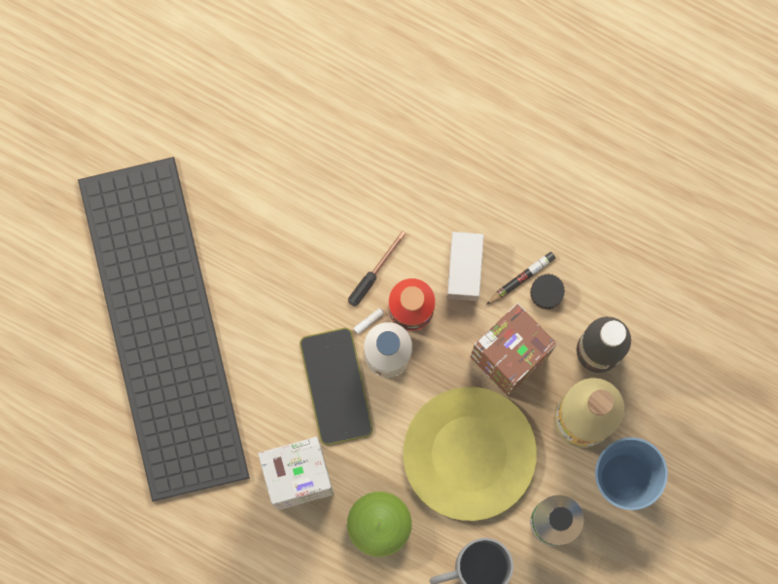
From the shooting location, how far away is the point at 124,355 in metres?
3.62

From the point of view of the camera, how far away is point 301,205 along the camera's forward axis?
365.5 cm

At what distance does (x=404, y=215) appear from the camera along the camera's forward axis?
365.3 centimetres

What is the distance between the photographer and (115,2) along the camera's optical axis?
3.69 m

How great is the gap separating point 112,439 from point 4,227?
314 millimetres

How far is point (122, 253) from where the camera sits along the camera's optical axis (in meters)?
3.63

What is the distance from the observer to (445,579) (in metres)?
3.50

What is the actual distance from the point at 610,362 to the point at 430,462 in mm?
288

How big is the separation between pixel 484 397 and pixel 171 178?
0.50m

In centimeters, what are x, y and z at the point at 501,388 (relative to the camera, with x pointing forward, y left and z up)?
(361.5, -14.6, -12.6)

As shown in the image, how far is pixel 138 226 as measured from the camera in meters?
3.64

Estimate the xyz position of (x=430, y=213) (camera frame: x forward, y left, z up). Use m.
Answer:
(3.654, -0.054, 0.103)

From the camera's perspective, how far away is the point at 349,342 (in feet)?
11.90

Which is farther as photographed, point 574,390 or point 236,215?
point 236,215

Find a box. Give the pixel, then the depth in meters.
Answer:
[296,473], 3.405 meters

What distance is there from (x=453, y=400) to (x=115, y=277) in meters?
0.47

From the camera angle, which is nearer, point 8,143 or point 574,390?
point 574,390
